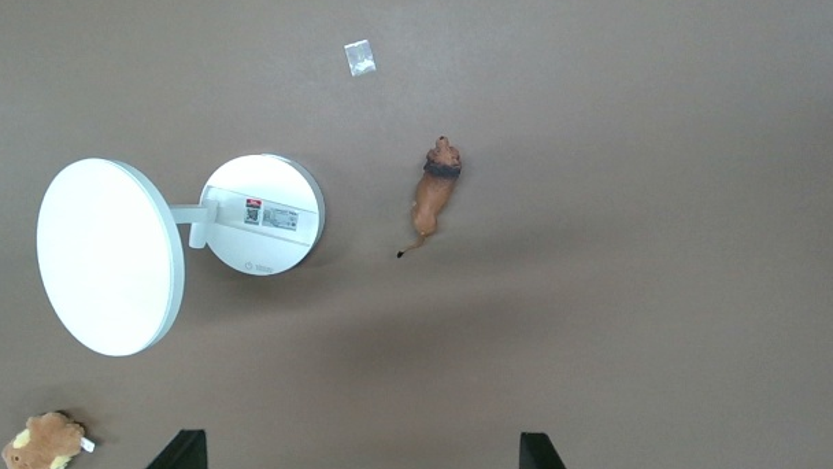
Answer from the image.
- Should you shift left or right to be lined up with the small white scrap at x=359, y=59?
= left
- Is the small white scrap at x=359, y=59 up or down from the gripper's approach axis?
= up
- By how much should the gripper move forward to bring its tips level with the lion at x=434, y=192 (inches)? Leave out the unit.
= 13.2
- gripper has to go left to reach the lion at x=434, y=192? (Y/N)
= N.
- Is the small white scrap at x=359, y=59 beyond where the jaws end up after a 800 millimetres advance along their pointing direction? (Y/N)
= N.
